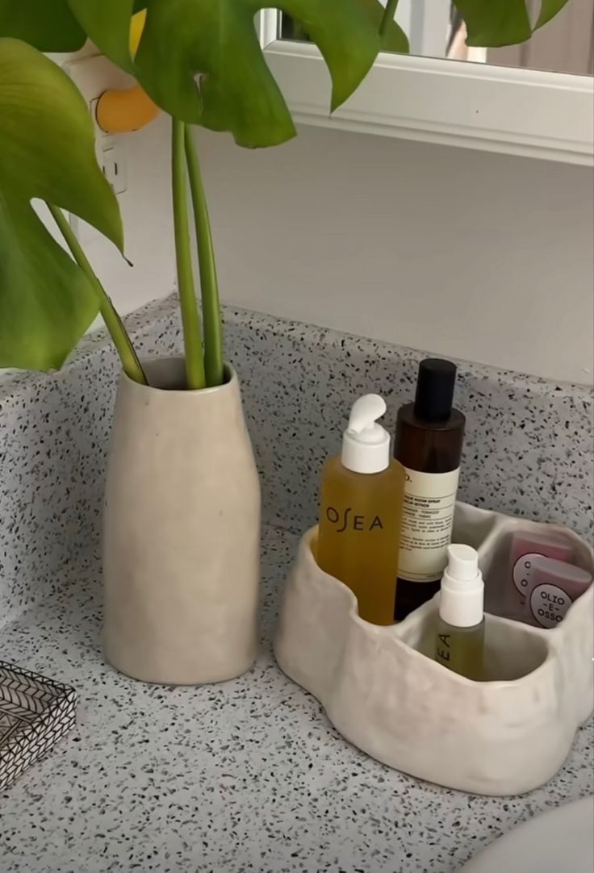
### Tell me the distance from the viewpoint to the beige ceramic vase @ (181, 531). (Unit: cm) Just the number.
95.0

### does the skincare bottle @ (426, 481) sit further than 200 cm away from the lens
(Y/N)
N

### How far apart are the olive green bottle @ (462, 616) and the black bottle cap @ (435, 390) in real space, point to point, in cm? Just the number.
13.2

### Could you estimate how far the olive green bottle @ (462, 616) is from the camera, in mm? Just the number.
932

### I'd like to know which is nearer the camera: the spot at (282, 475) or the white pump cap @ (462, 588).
white pump cap @ (462, 588)

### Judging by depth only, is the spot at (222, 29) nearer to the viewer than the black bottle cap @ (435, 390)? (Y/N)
Y

